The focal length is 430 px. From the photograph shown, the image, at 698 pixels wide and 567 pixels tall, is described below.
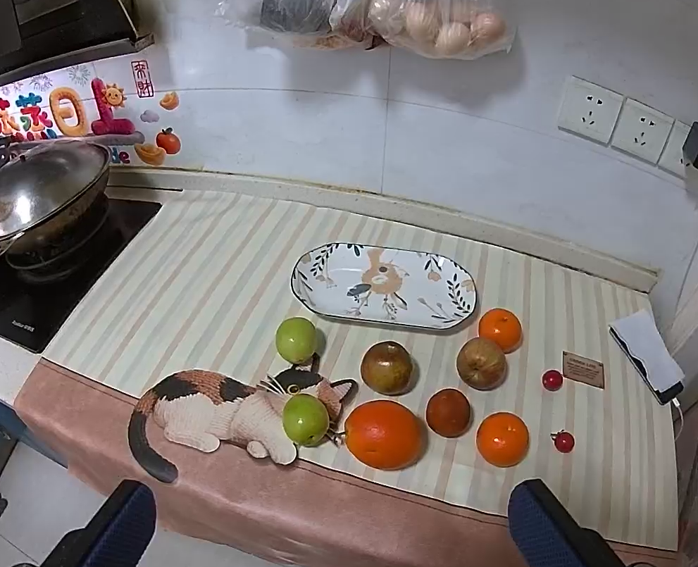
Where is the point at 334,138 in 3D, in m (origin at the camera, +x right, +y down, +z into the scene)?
(-0.024, -0.255, 0.728)

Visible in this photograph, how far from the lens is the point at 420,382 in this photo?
555mm

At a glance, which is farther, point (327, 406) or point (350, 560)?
point (327, 406)

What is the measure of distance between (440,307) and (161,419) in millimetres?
428

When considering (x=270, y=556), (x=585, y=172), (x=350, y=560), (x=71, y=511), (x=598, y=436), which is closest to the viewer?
(x=350, y=560)

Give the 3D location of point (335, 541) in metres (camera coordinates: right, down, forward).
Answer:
(-0.013, 0.277, 0.408)

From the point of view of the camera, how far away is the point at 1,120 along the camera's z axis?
84.8 cm

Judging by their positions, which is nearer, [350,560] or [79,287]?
[350,560]

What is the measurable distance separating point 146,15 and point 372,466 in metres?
0.82

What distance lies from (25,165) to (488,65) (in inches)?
31.12

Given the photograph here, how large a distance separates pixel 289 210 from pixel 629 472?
2.381 feet

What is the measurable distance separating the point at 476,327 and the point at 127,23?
0.74 metres

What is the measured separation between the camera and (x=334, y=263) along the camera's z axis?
695 millimetres

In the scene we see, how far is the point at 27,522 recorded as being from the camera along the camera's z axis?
994mm

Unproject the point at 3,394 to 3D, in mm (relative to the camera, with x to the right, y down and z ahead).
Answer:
(-552, 152, 512)

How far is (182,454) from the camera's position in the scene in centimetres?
47.0

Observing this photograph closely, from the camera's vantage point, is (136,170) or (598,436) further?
(136,170)

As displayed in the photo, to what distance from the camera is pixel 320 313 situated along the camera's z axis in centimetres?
60.1

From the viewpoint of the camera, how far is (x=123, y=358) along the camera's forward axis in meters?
0.57

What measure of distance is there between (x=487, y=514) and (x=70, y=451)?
1.935ft

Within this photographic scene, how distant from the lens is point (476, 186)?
2.338 feet

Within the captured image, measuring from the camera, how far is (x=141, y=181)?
89.1cm

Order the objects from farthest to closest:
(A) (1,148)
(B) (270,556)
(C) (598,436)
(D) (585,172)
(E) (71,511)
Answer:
(E) (71,511), (A) (1,148), (D) (585,172), (B) (270,556), (C) (598,436)
